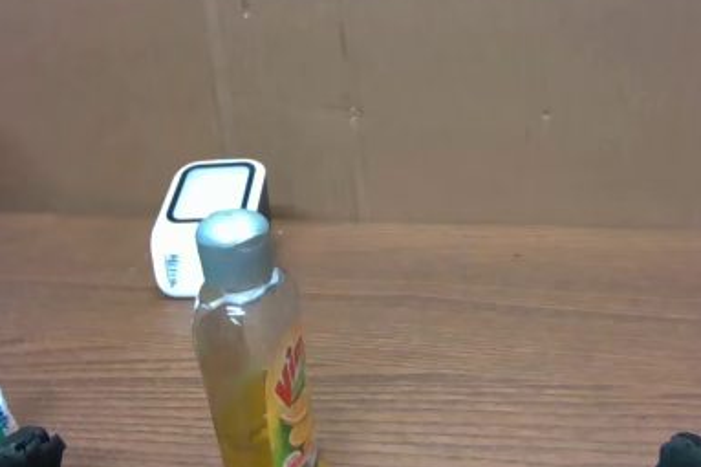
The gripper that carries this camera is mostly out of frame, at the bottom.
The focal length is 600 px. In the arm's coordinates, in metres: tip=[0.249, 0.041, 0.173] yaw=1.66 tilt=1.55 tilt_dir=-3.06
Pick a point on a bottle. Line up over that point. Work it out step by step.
Bottle: pixel (246, 317)
Spot straight below the gripper: below the image
Gap right in the image ≈ -0.057 m
Gap up in the image ≈ 0.140 m
Image right, in the arm's axes = (cos(yaw), sin(yaw)) = (cos(1.66), sin(1.66)) = (-0.089, 0.996)
Image up, in the arm's axes = (-sin(yaw), cos(yaw)) = (-0.996, -0.089)
Move = gap right × image right + gap up × image up = -0.057 × (-0.089, 0.996) + 0.140 × (-0.996, -0.089) = (-0.134, -0.069) m
Goal = tip + move = (0.249, 0.041) + (-0.134, -0.069) = (0.115, -0.028) m
Length of the move = √((-0.134)² + (-0.069)²) = 0.151 m
Lined up before the move (within 0.02 m)? 0.151 ≥ 0.02, so no
